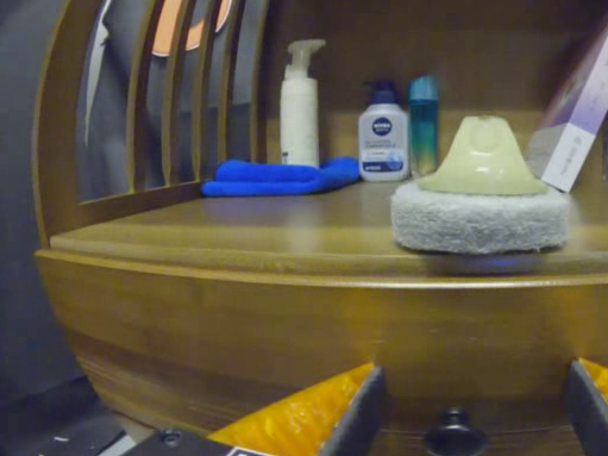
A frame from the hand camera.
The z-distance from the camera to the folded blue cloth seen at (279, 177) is 43 centimeters.
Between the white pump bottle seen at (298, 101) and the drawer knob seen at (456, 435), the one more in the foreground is the drawer knob.
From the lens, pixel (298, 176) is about 42 centimeters away.
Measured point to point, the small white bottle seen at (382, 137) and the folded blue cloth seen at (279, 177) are 16 centimeters apart.
